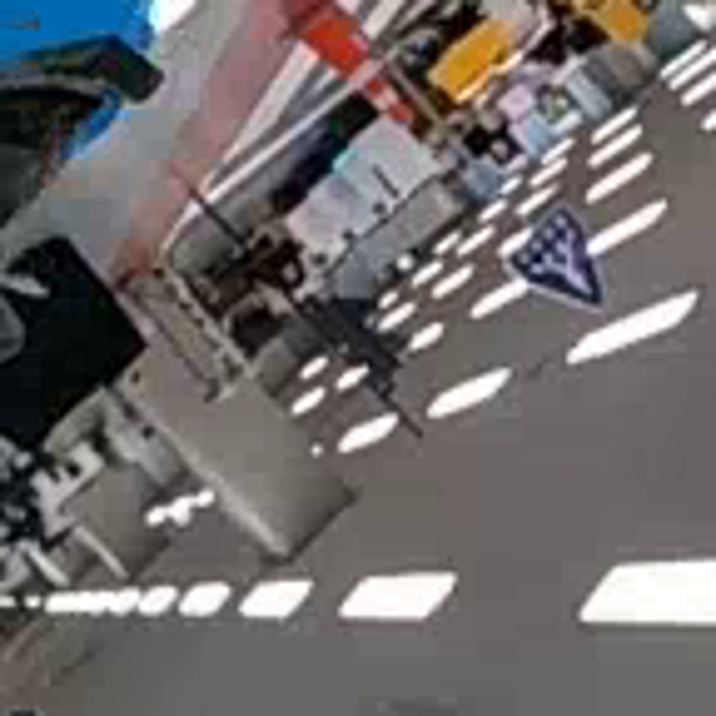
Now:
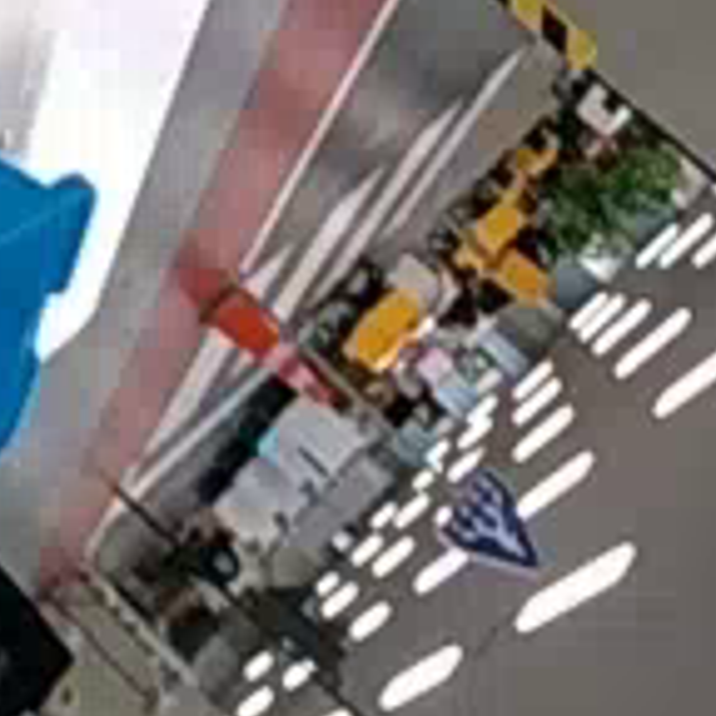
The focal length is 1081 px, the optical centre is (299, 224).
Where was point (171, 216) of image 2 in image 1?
out of view
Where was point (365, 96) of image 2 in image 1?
out of view
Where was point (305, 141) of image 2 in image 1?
out of view
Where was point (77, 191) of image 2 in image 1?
out of view
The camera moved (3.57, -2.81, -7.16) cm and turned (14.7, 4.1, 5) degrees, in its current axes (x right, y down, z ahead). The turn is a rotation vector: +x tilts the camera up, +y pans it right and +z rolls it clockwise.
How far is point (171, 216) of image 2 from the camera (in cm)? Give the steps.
Same point in image 1: out of view, so can't triangulate
Estimated depth ≈ 367.5 cm
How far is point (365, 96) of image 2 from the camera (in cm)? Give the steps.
Same point in image 1: out of view, so can't triangulate
Estimated depth ≈ 469.9 cm
